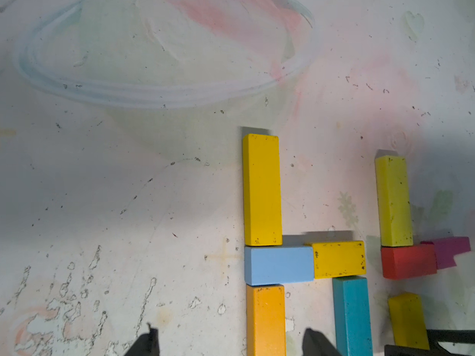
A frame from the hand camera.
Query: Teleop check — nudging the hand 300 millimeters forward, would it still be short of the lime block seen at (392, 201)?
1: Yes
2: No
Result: 2
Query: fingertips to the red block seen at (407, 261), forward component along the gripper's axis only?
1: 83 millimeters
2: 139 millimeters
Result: 2
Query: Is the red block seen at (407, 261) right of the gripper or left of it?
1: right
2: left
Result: 1
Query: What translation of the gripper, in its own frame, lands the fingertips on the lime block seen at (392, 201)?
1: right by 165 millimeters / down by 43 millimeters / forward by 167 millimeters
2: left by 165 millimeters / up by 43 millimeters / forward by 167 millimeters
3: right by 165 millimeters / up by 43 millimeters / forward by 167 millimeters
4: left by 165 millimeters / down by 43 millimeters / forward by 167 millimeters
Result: 1
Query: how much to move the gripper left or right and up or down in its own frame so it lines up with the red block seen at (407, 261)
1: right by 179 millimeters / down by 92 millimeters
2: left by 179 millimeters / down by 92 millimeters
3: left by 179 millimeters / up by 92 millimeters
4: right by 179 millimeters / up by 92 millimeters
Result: 1
